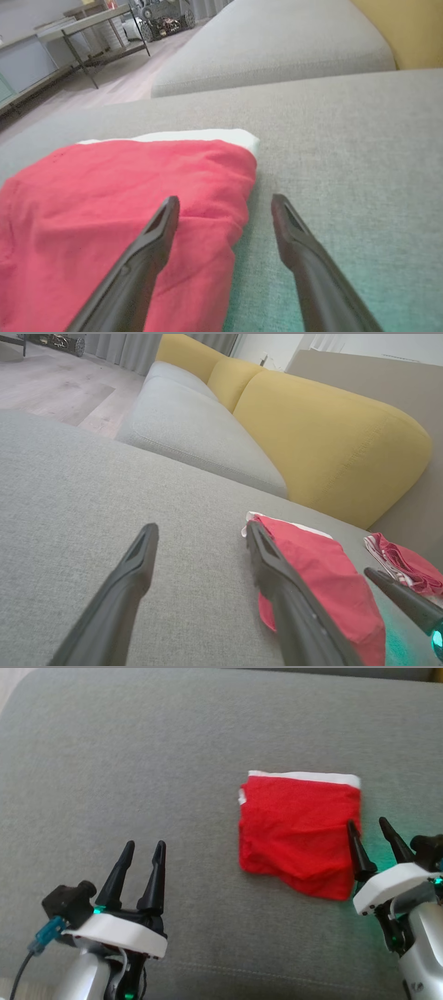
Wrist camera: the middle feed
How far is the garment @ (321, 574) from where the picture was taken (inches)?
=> Looks like 9.4 in.
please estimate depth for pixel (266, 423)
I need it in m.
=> Looks like 1.134 m.
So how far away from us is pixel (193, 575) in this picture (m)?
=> Looks like 0.221 m.
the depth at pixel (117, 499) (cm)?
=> Roughly 25.9 cm from the viewpoint.
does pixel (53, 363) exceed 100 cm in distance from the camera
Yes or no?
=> Yes.
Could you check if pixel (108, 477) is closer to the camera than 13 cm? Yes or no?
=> No.
